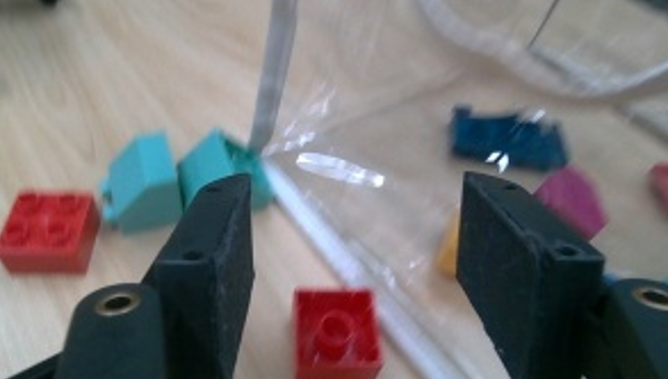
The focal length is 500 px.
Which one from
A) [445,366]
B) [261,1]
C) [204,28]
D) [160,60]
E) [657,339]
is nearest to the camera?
[657,339]

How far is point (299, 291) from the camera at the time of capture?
19.5cm

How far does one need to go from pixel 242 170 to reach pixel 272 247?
0.130 ft

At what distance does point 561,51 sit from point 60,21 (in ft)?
1.184

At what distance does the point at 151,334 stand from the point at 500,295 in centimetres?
5.6

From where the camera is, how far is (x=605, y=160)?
0.995 feet

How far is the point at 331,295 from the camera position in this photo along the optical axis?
196 millimetres

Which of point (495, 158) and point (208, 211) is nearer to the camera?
point (208, 211)

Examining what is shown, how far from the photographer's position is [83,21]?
328mm

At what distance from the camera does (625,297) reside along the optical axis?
6.7cm

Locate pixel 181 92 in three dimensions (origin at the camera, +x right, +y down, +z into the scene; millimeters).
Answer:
(-92, -59, 295)

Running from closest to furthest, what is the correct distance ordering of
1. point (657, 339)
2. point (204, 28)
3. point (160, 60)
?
1. point (657, 339)
2. point (160, 60)
3. point (204, 28)

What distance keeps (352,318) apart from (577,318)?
133 millimetres

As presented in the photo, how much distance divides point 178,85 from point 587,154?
0.252m

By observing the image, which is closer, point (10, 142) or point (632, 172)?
point (10, 142)

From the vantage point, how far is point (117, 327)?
6.1cm

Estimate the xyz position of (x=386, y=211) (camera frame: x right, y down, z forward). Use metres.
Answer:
(0.027, 0.011, 0.256)

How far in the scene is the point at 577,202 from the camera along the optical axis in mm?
230

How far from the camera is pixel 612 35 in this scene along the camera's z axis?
15.81 inches

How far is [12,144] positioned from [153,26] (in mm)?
130

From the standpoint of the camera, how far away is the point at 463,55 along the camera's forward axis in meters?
0.359

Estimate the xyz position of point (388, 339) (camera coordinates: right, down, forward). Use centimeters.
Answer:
(2.3, 6.3, 21.1)
